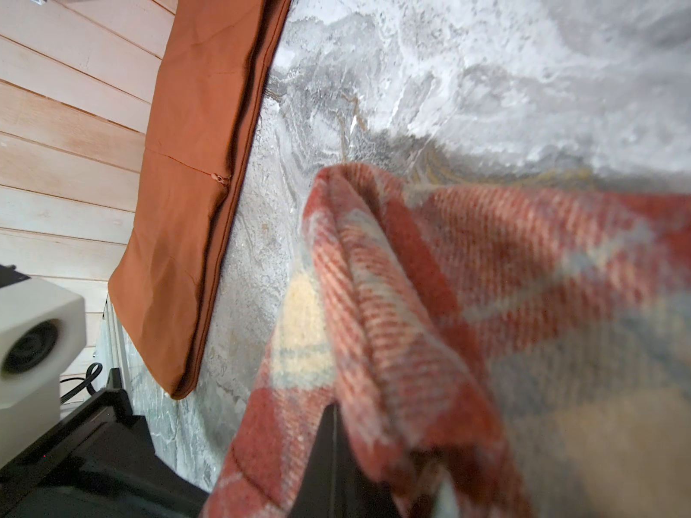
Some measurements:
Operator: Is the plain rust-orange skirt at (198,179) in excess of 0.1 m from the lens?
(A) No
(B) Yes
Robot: (B) Yes
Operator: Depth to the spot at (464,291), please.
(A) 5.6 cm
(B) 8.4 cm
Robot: (B) 8.4 cm
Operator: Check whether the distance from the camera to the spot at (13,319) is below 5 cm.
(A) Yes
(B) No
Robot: (B) No
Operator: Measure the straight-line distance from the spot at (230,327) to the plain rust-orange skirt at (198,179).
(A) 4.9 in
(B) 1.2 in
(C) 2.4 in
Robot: (A) 4.9 in
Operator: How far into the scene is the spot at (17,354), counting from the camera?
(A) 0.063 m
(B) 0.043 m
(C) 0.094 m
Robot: (C) 0.094 m
